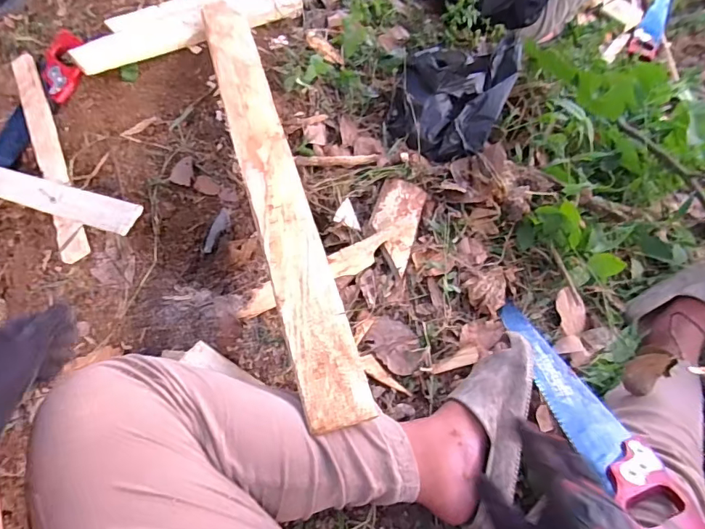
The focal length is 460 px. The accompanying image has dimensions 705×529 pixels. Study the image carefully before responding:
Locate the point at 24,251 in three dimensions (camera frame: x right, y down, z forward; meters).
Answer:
(-0.548, -0.023, 0.756)

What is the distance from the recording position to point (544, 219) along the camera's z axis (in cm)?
91.3

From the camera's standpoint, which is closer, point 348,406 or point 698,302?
point 348,406

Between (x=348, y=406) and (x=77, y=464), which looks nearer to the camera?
(x=77, y=464)

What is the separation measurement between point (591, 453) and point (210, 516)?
467 millimetres

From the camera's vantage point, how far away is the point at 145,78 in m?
0.89

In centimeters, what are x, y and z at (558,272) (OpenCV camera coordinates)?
(39.2, 1.6, 88.0)

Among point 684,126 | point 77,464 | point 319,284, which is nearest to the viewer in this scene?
point 77,464

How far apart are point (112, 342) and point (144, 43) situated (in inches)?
23.64

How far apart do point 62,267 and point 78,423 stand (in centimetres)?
38.9

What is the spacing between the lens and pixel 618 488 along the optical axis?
0.55 m

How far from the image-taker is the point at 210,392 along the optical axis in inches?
19.59

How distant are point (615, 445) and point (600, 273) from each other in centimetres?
39.6

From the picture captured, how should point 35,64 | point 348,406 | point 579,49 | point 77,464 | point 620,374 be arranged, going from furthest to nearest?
point 579,49, point 35,64, point 620,374, point 348,406, point 77,464

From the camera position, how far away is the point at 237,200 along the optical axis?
834 mm

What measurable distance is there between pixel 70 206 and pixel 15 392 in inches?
15.89

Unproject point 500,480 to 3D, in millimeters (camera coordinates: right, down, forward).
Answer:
(186, 271, 579)

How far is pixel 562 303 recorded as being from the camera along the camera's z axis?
0.88 metres

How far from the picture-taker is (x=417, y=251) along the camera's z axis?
2.793 feet

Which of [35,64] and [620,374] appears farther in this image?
[35,64]

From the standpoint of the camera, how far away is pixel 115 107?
85.8 cm

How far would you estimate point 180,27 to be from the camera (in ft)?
3.04

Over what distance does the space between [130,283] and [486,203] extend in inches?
26.49
